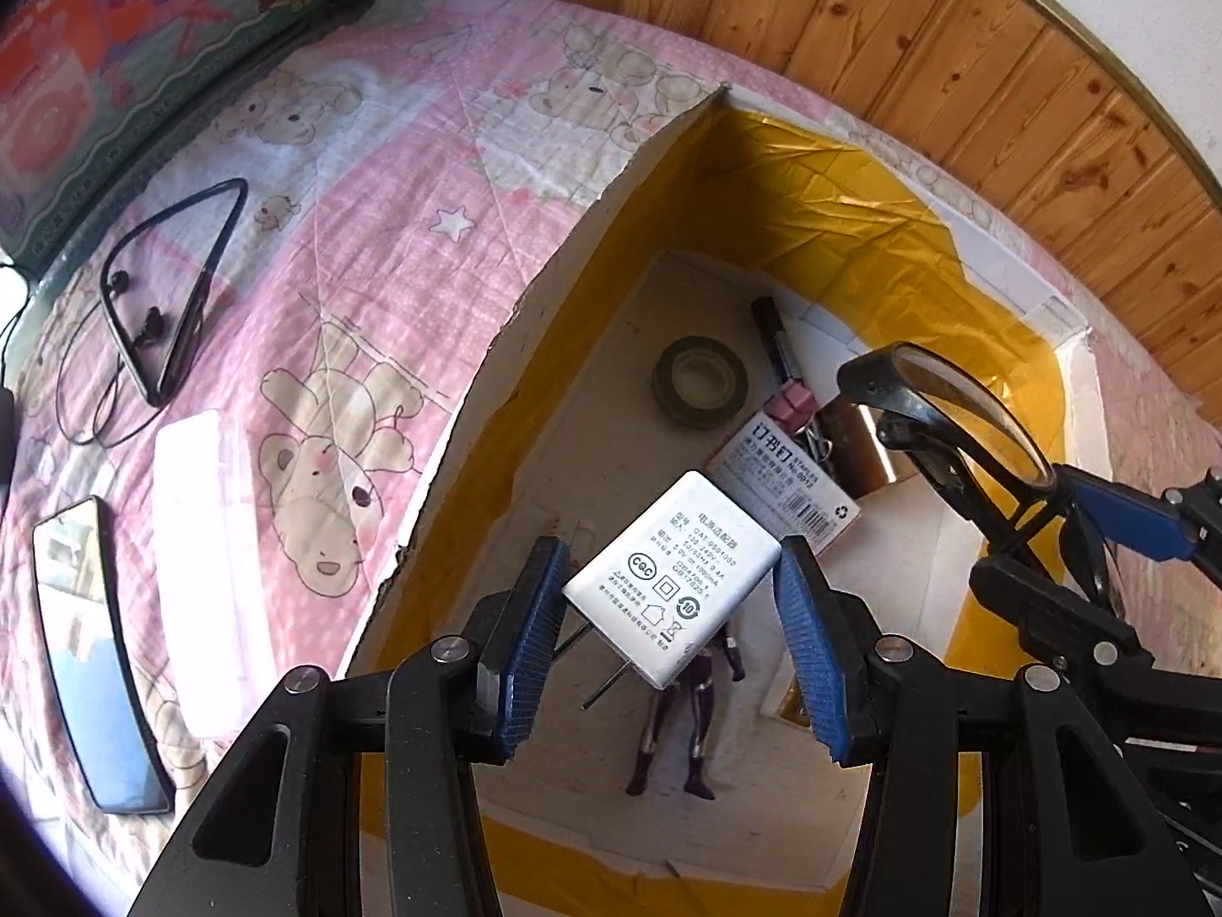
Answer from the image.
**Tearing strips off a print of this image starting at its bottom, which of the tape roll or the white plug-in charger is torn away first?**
The white plug-in charger

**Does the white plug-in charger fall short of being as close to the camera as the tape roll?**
No

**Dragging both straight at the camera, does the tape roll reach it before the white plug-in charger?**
No

